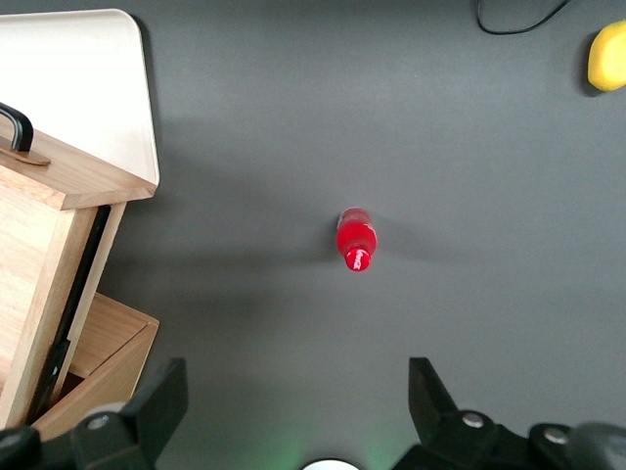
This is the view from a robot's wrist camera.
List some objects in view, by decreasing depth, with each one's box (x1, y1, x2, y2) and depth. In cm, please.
- white tray: [0, 10, 159, 184], 56.4 cm
- red bottle: [335, 208, 377, 271], 44.5 cm
- wooden drawer cabinet: [0, 117, 156, 428], 29.4 cm

